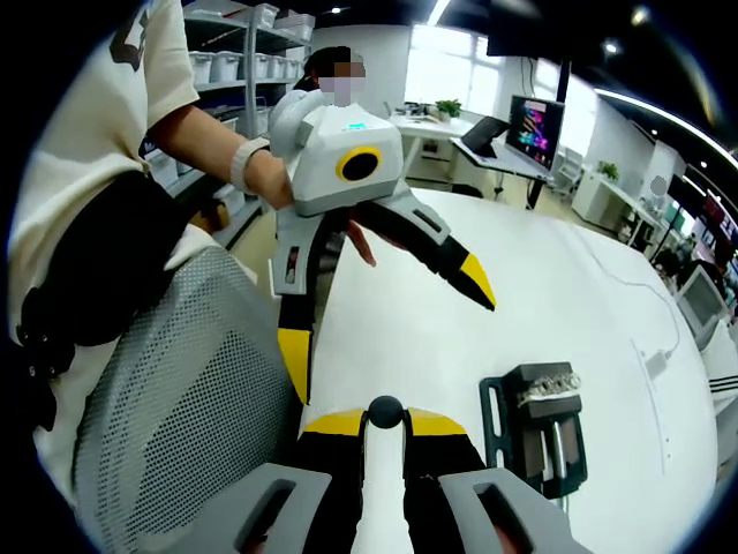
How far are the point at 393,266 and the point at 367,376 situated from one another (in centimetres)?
18.0

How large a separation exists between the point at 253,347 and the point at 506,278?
1.229 ft

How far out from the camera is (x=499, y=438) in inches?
7.67

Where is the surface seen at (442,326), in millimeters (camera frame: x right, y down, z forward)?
(75, 40, 296)

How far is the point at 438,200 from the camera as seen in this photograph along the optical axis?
1.809 feet

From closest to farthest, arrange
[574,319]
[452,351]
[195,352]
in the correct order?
[195,352] < [452,351] < [574,319]

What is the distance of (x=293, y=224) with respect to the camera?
15.8cm

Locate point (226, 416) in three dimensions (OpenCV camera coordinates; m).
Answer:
(-0.134, 0.106, 0.161)

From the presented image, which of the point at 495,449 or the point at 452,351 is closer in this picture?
the point at 495,449

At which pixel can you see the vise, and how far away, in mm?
(543, 423), 179 mm

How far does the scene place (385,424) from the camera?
115 mm

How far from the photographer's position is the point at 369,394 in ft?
0.758

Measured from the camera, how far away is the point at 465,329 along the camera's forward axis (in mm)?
293

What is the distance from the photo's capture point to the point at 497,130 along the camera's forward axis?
0.538m

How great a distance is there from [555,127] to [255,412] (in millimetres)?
885

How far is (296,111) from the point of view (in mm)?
105

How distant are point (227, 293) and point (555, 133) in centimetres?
82.2

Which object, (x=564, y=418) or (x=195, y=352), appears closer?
(x=195, y=352)
